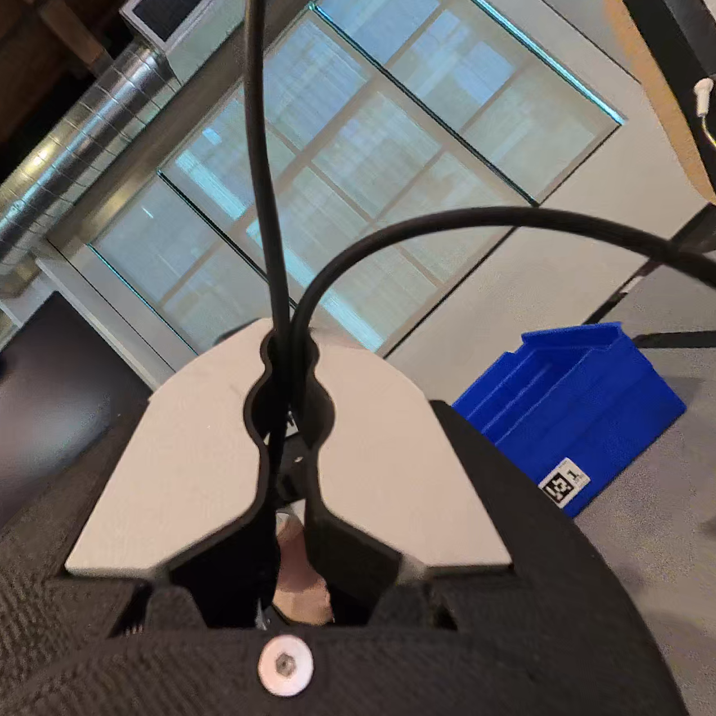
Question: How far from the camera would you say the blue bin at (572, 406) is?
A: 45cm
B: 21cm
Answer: A

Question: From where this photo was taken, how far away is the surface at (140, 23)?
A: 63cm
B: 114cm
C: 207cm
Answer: C

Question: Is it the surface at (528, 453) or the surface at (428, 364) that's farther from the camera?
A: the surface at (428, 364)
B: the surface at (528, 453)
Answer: A

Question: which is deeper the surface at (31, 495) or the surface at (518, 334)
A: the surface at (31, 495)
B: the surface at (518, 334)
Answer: B

